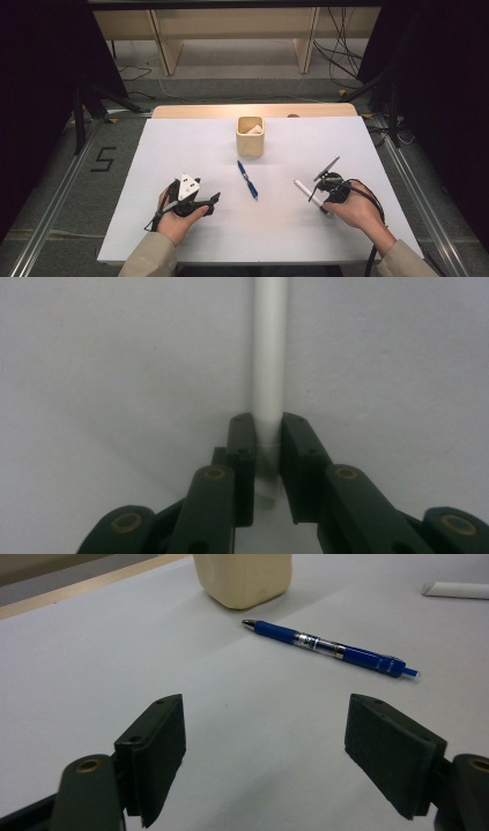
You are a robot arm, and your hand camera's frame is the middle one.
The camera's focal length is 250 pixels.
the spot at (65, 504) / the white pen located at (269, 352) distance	11.8 cm
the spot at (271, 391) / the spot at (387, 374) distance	5.6 cm
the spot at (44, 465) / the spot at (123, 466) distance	3.7 cm
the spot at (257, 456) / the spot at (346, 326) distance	6.5 cm
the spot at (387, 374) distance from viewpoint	10.6 cm
